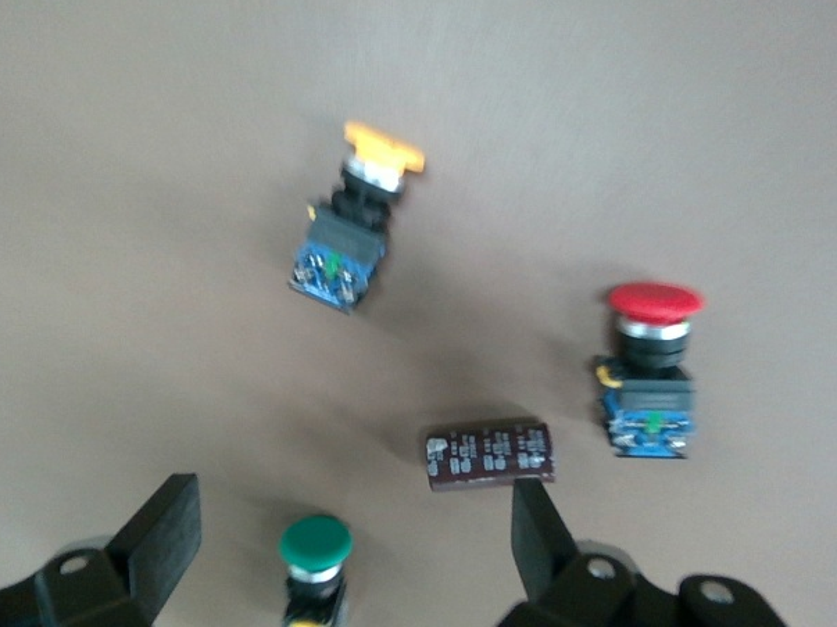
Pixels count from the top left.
- In the wrist view, how should the gripper be shifted to sit in line with the green button near column 317, row 545? Measure in cm.
= 3.0 left and 8.5 down
- Would the green button near column 317, row 545 remain out ahead of the end effector after it moves 26 cm forward? True or false?
= false
